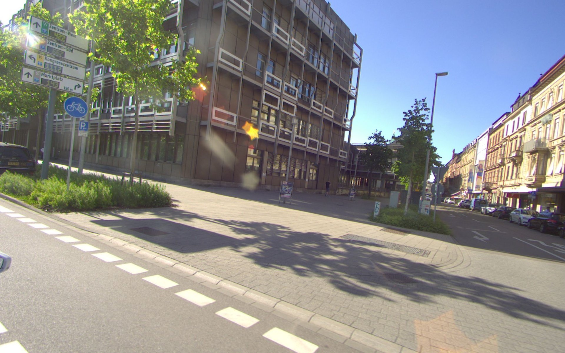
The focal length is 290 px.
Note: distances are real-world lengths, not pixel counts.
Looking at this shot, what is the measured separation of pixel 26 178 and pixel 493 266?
16.2m

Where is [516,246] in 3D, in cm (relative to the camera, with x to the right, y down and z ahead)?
(954, 244, 1190)

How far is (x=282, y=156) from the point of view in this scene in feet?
94.8

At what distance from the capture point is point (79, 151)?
3371 cm

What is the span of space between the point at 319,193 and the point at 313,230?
26303 mm

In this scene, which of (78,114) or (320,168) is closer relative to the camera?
(78,114)

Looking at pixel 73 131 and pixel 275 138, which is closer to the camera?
pixel 275 138

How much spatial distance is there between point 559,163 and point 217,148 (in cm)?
3402

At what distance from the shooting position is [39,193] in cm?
905

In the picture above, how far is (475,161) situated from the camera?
233 feet

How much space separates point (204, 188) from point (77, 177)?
9342mm

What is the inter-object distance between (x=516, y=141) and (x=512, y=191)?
12.4 meters

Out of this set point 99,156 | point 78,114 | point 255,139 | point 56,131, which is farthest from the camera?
point 56,131

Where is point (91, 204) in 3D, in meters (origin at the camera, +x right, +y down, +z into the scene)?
(-5.71, 0.58, 8.62)

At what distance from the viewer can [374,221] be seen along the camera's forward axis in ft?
45.6

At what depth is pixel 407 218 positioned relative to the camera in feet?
45.4

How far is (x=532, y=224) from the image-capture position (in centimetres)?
2184

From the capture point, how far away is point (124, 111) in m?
24.3

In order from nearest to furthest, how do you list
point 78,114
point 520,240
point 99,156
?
point 78,114 < point 520,240 < point 99,156

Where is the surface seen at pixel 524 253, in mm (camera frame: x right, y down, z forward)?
(8574, 2351, 10332)

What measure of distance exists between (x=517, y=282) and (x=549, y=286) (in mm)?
663

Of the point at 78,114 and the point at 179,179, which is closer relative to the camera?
the point at 78,114

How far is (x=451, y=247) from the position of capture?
31.9ft
